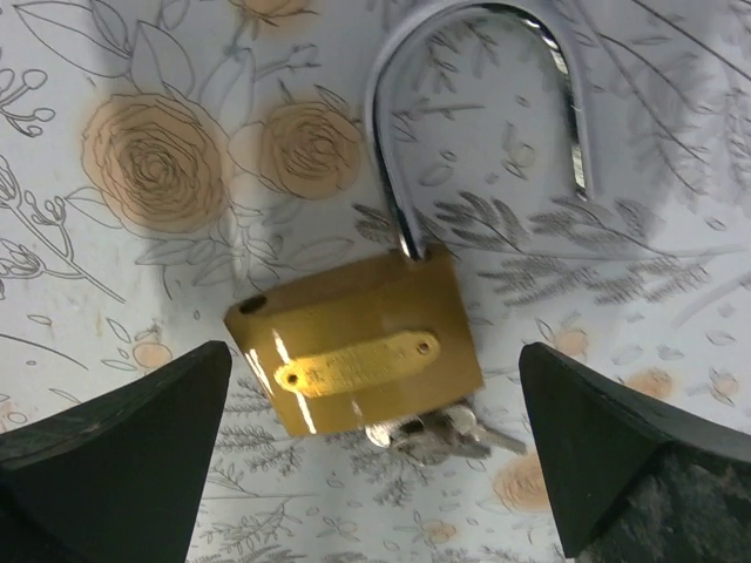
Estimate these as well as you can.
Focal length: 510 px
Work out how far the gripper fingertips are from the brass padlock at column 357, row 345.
The Euclidean distance from the gripper fingertips to the brass padlock at column 357, row 345 is 0.8cm.

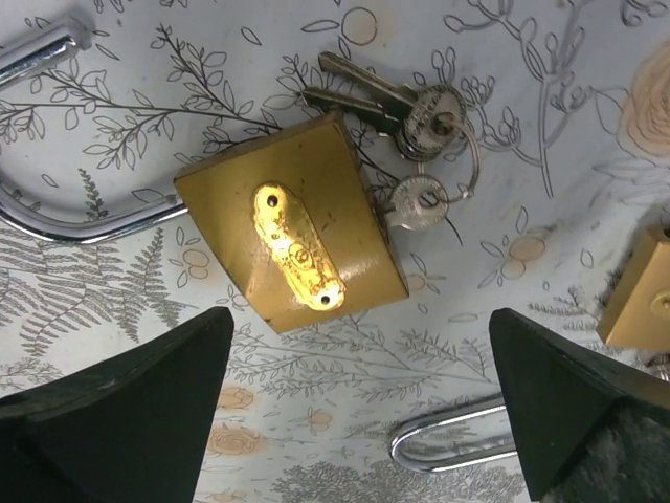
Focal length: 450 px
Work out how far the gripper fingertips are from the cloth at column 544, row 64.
The Euclidean distance from the gripper fingertips to the cloth at column 544, row 64 is 9.0cm.

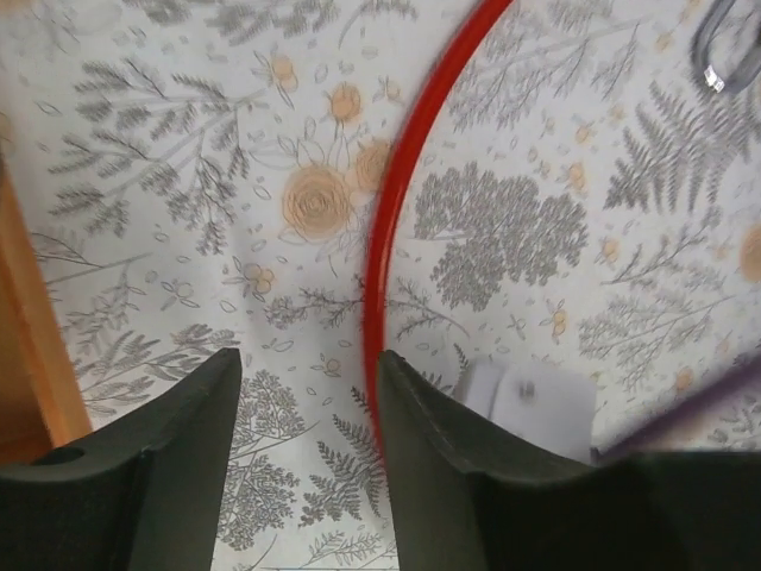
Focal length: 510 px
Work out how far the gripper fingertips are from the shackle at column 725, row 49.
The Euclidean distance from the gripper fingertips to the shackle at column 725, row 49 is 40.5cm.

